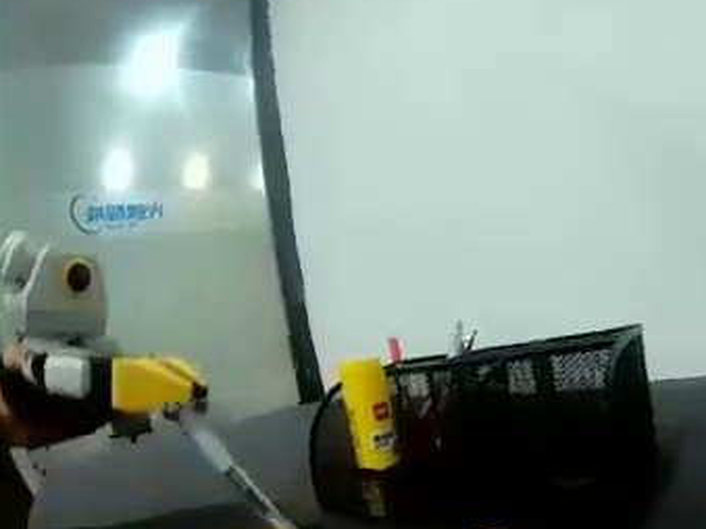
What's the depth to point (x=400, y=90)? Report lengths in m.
Roughly 0.850 metres.
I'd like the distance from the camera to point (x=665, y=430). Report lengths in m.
Roughly 0.286 metres.
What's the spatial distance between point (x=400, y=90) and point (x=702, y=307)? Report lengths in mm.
Roughly 676 millimetres.
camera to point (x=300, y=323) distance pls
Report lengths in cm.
Roughly 114.9 centimetres.
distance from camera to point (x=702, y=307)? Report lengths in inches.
Roughly 16.7 inches.
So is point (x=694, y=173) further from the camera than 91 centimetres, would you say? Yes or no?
No.
